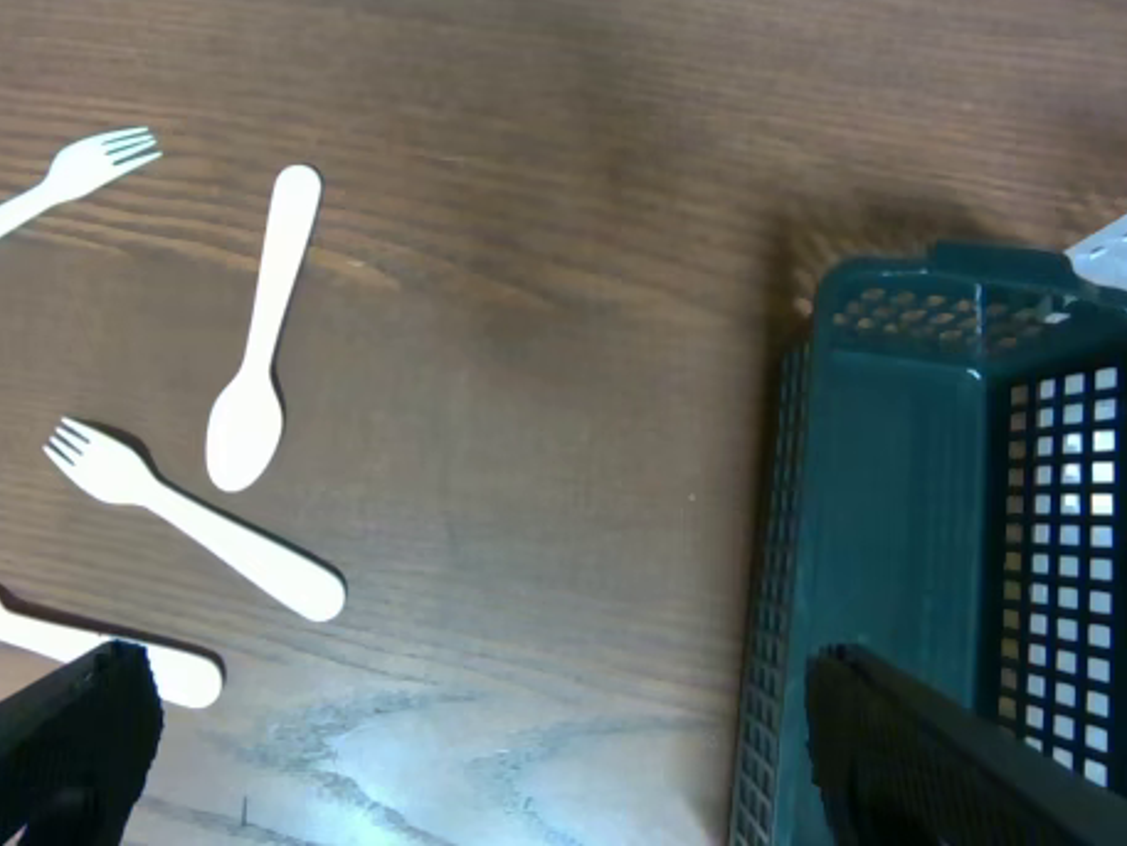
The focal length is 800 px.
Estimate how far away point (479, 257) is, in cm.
39.1
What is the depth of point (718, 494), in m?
0.374
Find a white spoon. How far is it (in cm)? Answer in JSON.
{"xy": [247, 413], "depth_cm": 37.9}
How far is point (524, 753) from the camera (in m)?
0.358
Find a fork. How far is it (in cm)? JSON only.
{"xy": [109, 154], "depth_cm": 39.8}
